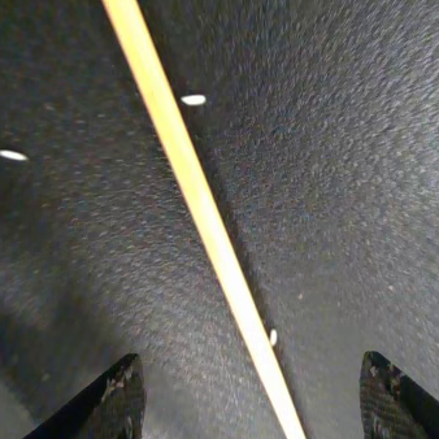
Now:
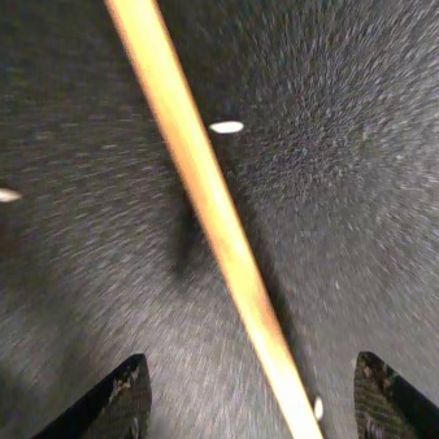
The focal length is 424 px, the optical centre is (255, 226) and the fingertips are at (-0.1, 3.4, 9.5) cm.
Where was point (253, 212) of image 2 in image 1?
[215, 167]
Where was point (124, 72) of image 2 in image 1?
[115, 56]
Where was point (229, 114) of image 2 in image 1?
[195, 90]
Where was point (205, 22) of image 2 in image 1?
[175, 18]
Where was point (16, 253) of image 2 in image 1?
[23, 206]
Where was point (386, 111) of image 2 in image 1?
[313, 87]
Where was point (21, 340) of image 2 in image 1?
[25, 282]
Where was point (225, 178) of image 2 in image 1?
[192, 141]
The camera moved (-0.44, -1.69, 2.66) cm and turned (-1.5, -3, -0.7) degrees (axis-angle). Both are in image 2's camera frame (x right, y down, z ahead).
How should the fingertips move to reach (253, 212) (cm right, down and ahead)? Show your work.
Match in image 1: (215, 167)
Lens distortion: small
Corrected for the turn = (215, 167) rotated by (1.5, 3, 0.7) degrees = (238, 156)
Parallax in y = 156 - 212 = -56 px
Pixels from centre = 156 - 226 = -70 px
Depth = (focal length * move down - pixels from centre * move ahead) / parallax = (424 * (-1.69) - (-70) * 2.66) / (-56) = (-716.56 - (-186.2)) / (-56) = -530.36 / (-56) = 9.5 cm
Right of the camera = (x - centre x) * depth / focal length = (253 - 255) * 9.5 / 424 = 0.0 cm
Down from the camera = (y - centre y) * depth / focal length = (212 - 226) * 9.5 / 424 = -0.3 cm
From the fingertips = (right, down, depth) - fingertips = (0.0, -0.3, 9.5) - (-0.1, 3.4, 9.5) = (0.1, -3.7, 0.0) cm
Is that point where the fingertips would close? no
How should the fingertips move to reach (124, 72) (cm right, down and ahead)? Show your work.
Match in image 1: (115, 56)
Lens distortion: small
Corrected for the turn = (115, 56) rotated by (1.5, 3, 0.7) degrees = (140, 44)
Parallax in y = 44 - 72 = -28 px
Pixels from centre = 44 - 226 = -182 px
Depth = (focal length * move down - pixels from centre * move ahead) / parallax = (424 * (-1.69) - (-182) * 2.66) / (-28) = (-716.56 - (-484.12)) / (-28) = -232.44 / (-28) = 8.3 cm
Right of the camera = (x - centre x) * depth / focal length = (124 - 255) * 8.3 / 424 = -2.6 cm
Down from the camera = (y - centre y) * depth / focal length = (72 - 226) * 8.3 / 424 = -3.0 cm
From the fingertips = (right, down, depth) - fingertips = (-2.6, -3.0, 8.3) - (-0.1, 3.4, 9.5) = (-2.5, -6.4, -1.2) cm
Is that point where the fingertips would close? no
